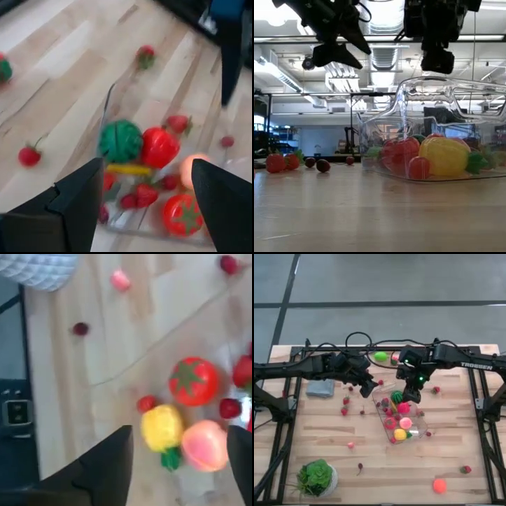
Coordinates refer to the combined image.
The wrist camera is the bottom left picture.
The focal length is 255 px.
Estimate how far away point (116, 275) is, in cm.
35.6
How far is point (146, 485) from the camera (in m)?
0.340
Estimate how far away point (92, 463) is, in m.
0.070
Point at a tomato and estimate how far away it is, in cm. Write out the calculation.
Position in the image: (194, 380)
Endpoints: (184, 404), (205, 359)
Apparent size = sqrt((205 - 184)**2 + (404 - 359)**2) = 50 px
Real size ~ 5.1 cm
Distance = focal length * real size / apparent size = 255 * 5.1 / 50 = 26.0 cm
